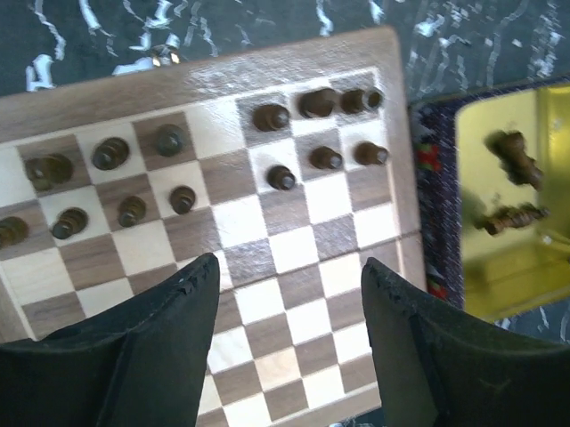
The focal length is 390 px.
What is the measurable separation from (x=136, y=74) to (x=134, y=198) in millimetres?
70

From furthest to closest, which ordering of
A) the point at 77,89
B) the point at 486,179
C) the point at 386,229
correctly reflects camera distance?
the point at 486,179 > the point at 386,229 > the point at 77,89

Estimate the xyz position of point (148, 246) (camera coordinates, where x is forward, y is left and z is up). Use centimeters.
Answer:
(24.0, 8.4, -2.1)

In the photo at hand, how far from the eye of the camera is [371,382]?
1.013 ft

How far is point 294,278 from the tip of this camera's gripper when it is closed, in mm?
122

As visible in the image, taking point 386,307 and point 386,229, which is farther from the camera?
point 386,229

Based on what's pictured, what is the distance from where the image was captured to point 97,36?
229mm

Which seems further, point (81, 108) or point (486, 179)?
point (486, 179)

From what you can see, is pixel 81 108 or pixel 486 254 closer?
pixel 81 108

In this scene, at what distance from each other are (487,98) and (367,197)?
9.9 cm

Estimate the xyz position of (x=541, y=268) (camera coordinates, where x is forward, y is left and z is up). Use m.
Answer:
(0.350, -0.239, -0.051)

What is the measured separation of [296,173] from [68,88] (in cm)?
13.8

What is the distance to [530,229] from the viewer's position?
13.31 inches

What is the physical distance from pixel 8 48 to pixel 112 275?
0.142 m

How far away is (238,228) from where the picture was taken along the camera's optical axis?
0.251 meters

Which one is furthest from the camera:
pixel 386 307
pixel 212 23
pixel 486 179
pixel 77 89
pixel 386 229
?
pixel 486 179

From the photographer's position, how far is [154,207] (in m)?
0.235

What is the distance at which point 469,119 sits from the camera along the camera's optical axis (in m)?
0.296

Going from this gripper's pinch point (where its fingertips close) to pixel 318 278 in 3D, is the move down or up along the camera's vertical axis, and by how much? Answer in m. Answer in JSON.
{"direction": "down", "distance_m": 0.027}

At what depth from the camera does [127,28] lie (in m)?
0.232

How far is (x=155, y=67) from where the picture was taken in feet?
0.722

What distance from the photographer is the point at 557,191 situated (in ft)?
1.101

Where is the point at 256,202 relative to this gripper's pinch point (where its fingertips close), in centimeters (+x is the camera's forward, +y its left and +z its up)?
(10.1, 2.0, 2.6)

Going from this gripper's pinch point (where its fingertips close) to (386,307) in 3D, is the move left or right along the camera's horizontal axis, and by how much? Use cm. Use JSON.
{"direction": "right", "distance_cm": 2.6}

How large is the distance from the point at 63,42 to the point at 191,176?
10.6 centimetres

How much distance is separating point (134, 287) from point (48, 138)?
9.9 centimetres

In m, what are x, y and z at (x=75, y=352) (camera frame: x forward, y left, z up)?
(0.053, 0.029, -0.019)
